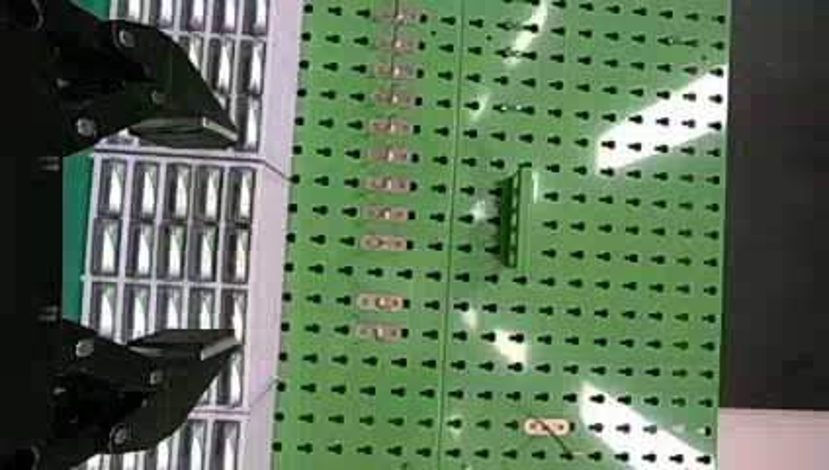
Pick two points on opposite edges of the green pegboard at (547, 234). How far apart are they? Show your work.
Real size: about 76.3 cm
Edges: (291, 229), (719, 239)
Apparent size = sqrt((719 - 291)^2 + (239 - 229)^2) = 428 px
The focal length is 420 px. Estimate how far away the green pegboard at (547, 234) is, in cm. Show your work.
Distance = focal length * real size / apparent size = 420 * 76.3 / 428 = 74.9 cm
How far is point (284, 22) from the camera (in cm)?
62.7
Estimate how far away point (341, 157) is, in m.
0.727
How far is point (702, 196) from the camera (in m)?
0.760
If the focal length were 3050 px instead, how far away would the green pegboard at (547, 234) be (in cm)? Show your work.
Distance = focal length * real size / apparent size = 3050 * 76.3 / 428 = 543.7 cm
